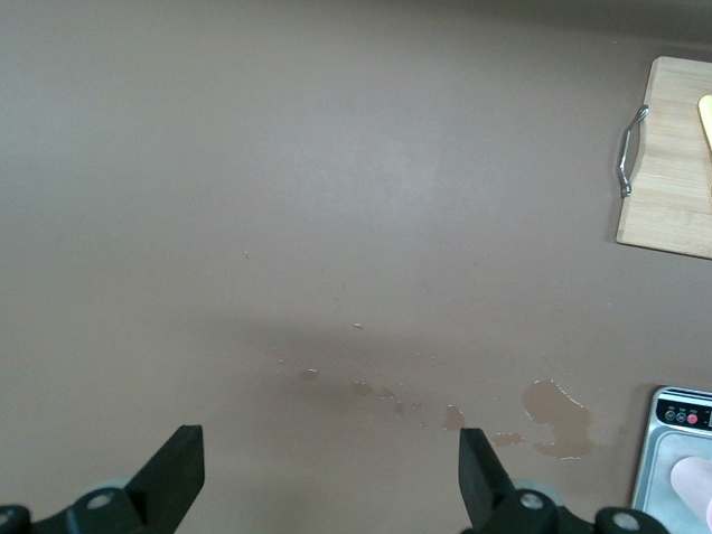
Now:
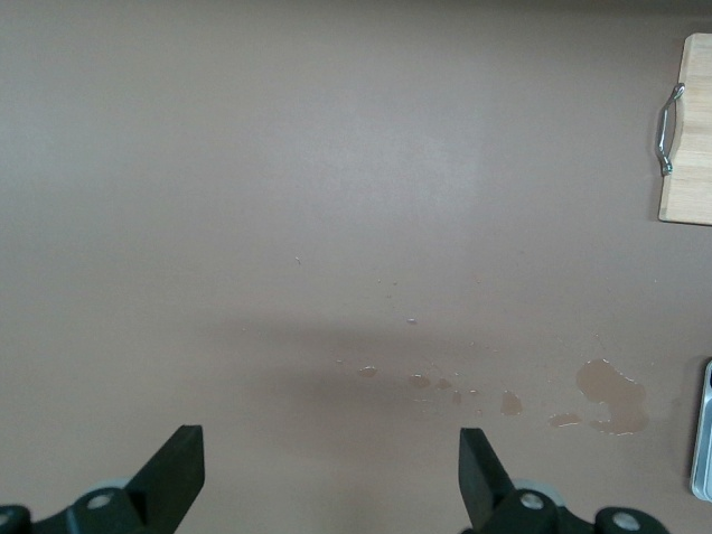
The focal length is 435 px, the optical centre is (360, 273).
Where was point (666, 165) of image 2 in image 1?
[626, 186]
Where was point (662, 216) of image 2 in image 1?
[619, 238]
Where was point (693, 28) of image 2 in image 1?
[661, 51]
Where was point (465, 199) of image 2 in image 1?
[420, 205]
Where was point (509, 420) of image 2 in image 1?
[451, 435]
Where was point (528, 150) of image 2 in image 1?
[489, 160]
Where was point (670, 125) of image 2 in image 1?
[632, 147]
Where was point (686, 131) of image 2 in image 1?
[647, 154]
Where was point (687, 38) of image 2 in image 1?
[654, 61]
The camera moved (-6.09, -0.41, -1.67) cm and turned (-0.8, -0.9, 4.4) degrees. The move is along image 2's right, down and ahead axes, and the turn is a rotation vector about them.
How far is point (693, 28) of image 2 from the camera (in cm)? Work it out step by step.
In image 1: (661, 51)
Lens distortion: small
Without the rotation = (661, 51) rotated by (0.8, 0.9, -4.4) degrees = (655, 18)
Shift in x = 655 - 693 = -38 px
Pixels from centre = 655 - 360 = 295 px
Depth = (focal length * move right - pixels from centre * move ahead) / shift = (435 * (-6.09) - 295 * (-1.67)) / (-38) = (-2649.15 - (-492.65)) / (-38) = -2156.5 / (-38) = 56.8 cm
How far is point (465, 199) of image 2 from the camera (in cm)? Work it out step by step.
In image 1: (420, 205)
Lens distortion: small
Without the rotation = (420, 205) rotated by (0.8, 0.9, -4.4) degrees = (421, 194)
Shift in x = 421 - 465 = -44 px
Pixels from centre = 421 - 360 = 61 px
Depth = (focal length * move right - pixels from centre * move ahead) / shift = (435 * (-6.09) - 61 * (-1.67)) / (-44) = (-2649.15 - (-101.87)) / (-44) = -2547.28 / (-44) = 57.9 cm
